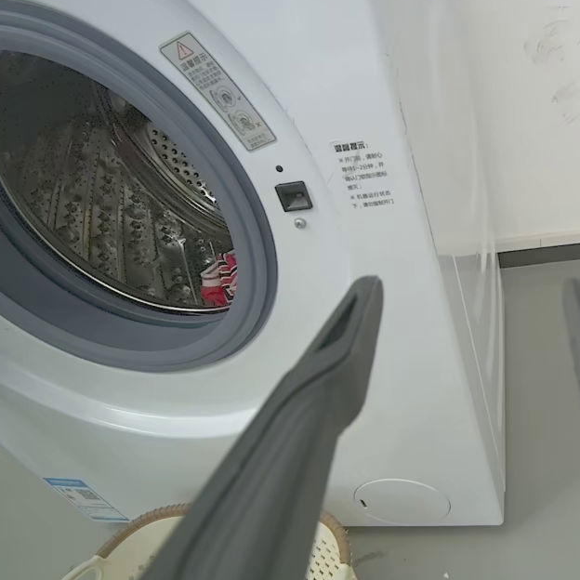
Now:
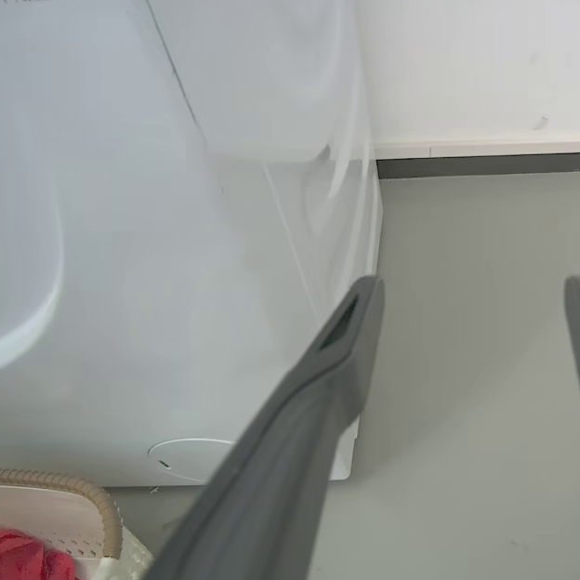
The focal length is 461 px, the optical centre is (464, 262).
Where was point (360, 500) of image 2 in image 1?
[512, 544]
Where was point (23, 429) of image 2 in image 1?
hidden
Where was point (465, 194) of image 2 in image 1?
[575, 277]
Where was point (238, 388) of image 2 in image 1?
[431, 435]
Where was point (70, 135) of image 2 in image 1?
[369, 270]
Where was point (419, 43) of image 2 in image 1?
[529, 158]
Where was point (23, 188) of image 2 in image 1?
[324, 300]
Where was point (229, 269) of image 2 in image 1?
[442, 345]
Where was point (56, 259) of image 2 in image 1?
hidden
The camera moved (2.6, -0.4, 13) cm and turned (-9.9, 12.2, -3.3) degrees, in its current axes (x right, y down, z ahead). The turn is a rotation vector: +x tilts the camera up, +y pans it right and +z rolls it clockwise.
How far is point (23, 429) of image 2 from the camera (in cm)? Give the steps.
Match in image 1: hidden, so can't triangulate
Depth by eye ≈ 36.0 cm
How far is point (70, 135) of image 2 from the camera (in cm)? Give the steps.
Match in image 1: (369, 270)
Lens distortion: too large to triangulate
Depth by eye ≈ 19.2 cm
